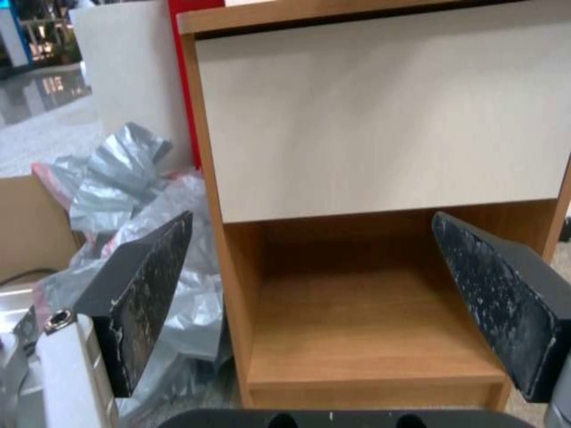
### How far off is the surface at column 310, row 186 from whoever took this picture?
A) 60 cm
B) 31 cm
B) 31 cm

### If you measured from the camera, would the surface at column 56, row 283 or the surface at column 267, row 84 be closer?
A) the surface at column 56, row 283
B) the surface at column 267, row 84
B) the surface at column 267, row 84

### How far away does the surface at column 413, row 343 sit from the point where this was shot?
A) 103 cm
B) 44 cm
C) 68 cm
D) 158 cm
B) 44 cm

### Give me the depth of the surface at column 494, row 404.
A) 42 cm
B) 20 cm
A) 42 cm

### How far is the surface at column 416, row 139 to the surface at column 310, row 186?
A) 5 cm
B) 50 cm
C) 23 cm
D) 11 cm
D) 11 cm

